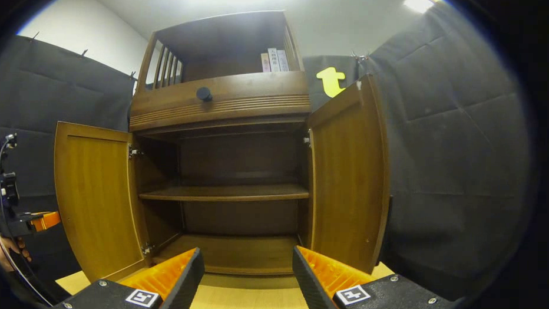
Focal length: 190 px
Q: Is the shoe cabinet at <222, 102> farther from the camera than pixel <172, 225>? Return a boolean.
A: false
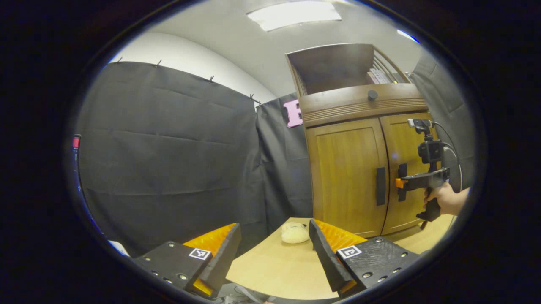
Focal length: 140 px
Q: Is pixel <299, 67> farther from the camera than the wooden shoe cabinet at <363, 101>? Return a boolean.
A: true
